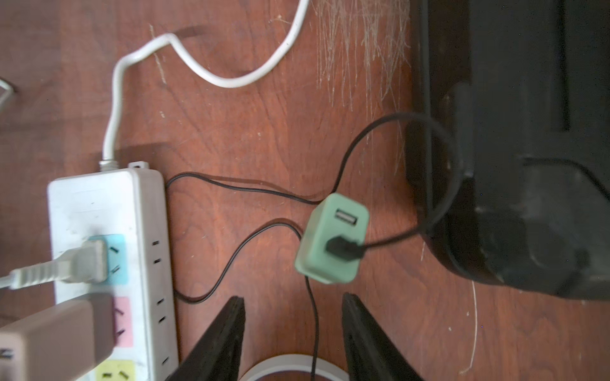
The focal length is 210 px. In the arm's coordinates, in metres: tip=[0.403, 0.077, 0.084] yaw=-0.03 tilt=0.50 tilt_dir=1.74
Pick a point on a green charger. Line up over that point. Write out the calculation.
Green charger: pixel (331, 251)
Going straight down, the gripper lands at: (309, 261)
Error right in the picture ≈ 0.014 m
Error up in the picture ≈ 0.024 m
Picture right, in the arm's axes = (cos(yaw), sin(yaw)) = (cos(-0.03), sin(-0.03)) = (1.000, -0.030)
Picture up, in the arm's axes = (-sin(yaw), cos(yaw)) = (0.030, 1.000)
Move = error right · picture right + error up · picture up = 0.014 · (1.000, -0.030) + 0.024 · (0.030, 1.000) = (0.015, 0.024) m
Target = tip + move = (0.403, 0.077) + (0.015, 0.024) = (0.418, 0.101) m
Length of the move = √(0.015² + 0.024²) = 0.028 m
Already lined up (within 0.02 m)? 0.028 ≥ 0.02, so no
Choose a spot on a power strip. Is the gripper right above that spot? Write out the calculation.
Power strip: pixel (109, 205)
Going straight down, the gripper lands at: (309, 261)
Error right in the picture ≈ -0.141 m
Error up in the picture ≈ 0.040 m
Picture right, in the arm's axes = (cos(yaw), sin(yaw)) = (cos(-0.03), sin(-0.03)) = (1.000, -0.030)
Picture up, in the arm's axes = (-sin(yaw), cos(yaw)) = (0.030, 1.000)
Move = error right · picture right + error up · picture up = -0.141 · (1.000, -0.030) + 0.040 · (0.030, 1.000) = (-0.140, 0.044) m
Target = tip + move = (0.403, 0.077) + (-0.140, 0.044) = (0.263, 0.121) m
Length of the move = √((-0.140)² + 0.044²) = 0.147 m
Lined up (within 0.02 m)? 0.147 ≥ 0.02, so no
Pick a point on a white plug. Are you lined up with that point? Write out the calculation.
White plug: pixel (81, 266)
Going straight down, the gripper lands at: (309, 261)
Error right in the picture ≈ -0.146 m
Error up in the picture ≈ 0.003 m
Picture right, in the arm's axes = (cos(yaw), sin(yaw)) = (cos(-0.03), sin(-0.03)) = (1.000, -0.030)
Picture up, in the arm's axes = (-sin(yaw), cos(yaw)) = (0.030, 1.000)
Move = error right · picture right + error up · picture up = -0.146 · (1.000, -0.030) + 0.003 · (0.030, 1.000) = (-0.146, 0.007) m
Target = tip + move = (0.403, 0.077) + (-0.146, 0.007) = (0.257, 0.084) m
Length of the move = √((-0.146)² + 0.007²) = 0.146 m
Lined up (within 0.02 m)? 0.146 ≥ 0.02, so no
